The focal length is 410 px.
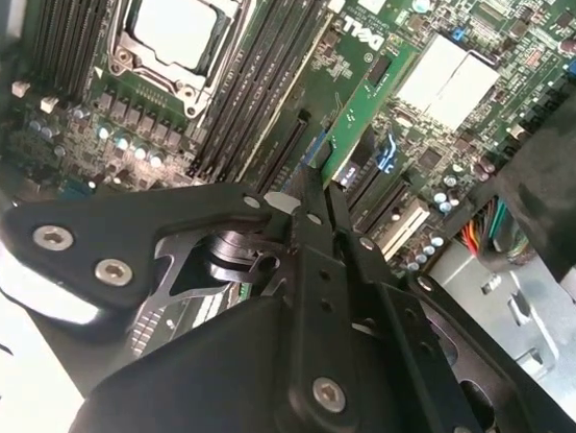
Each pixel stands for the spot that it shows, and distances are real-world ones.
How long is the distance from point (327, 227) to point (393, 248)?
0.185 metres

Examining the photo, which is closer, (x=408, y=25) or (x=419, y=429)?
(x=419, y=429)

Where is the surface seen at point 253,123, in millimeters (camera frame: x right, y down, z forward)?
(-23, -62, 275)

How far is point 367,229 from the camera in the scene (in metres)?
0.302

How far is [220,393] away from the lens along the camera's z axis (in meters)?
0.066

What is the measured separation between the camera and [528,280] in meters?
0.223

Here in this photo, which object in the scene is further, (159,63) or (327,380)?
(159,63)

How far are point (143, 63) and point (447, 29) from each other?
186 mm

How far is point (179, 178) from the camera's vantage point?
0.308 meters

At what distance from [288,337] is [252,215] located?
0.146ft

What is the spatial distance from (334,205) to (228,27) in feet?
0.507

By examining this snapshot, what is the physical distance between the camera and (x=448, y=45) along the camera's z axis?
231 mm

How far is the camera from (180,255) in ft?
0.333

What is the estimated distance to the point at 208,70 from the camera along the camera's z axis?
0.848ft

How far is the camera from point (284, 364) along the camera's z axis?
2.79 inches

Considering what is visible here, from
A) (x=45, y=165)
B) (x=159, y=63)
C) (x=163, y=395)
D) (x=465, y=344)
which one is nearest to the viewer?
(x=163, y=395)

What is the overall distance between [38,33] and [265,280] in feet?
0.829

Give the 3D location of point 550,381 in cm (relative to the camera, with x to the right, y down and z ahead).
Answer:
(11.8, 7.4, 18.4)

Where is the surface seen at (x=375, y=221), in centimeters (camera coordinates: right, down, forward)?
(6.3, 0.4, 29.8)

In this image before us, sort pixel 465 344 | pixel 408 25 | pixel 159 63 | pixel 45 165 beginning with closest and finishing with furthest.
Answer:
pixel 465 344
pixel 408 25
pixel 159 63
pixel 45 165

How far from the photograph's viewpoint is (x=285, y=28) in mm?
244

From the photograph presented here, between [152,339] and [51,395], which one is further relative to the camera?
[152,339]

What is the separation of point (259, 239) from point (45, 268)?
0.188ft
